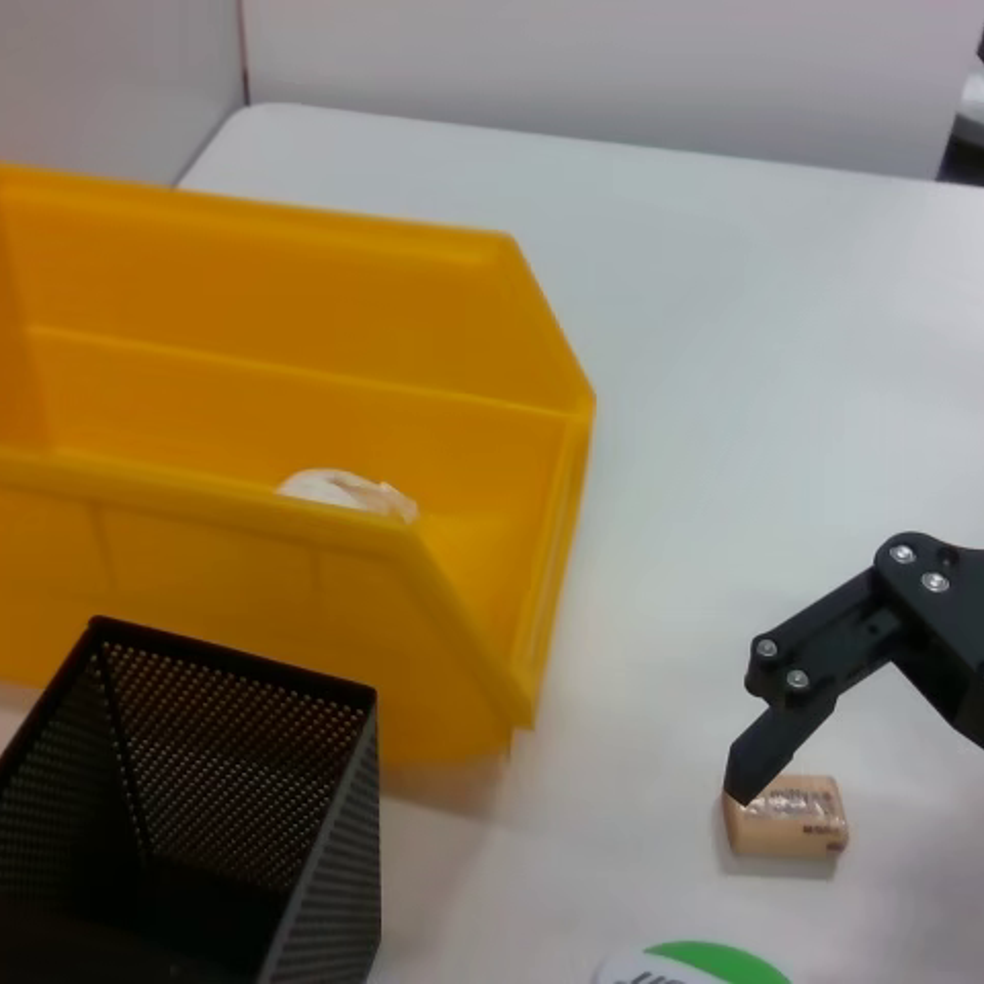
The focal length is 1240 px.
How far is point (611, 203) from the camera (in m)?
0.644
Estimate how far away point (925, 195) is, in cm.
64.7
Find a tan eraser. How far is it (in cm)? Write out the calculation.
Position in the image: (792, 816)
Opposite edges: (724, 817), (845, 817)
Size in pixels = 845 - 724 = 121 px
Actual size ≈ 3.4 cm
Distance = focal length · actual size / size in pixels = 1240 · 3.4 / 121 = 34.8 cm
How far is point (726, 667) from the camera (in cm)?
42.5
